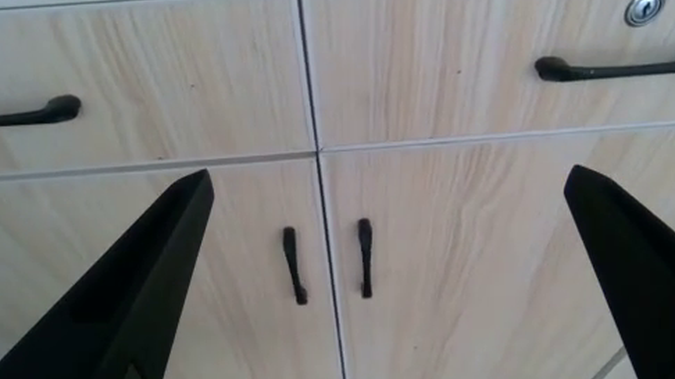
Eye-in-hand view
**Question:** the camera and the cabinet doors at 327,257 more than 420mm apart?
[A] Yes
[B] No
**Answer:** A

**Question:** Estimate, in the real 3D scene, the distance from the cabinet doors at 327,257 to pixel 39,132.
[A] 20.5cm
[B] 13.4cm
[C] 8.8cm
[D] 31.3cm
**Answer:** D

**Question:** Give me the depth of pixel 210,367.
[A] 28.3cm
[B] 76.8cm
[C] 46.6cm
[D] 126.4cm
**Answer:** B

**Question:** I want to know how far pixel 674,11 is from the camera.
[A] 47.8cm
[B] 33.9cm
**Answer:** B

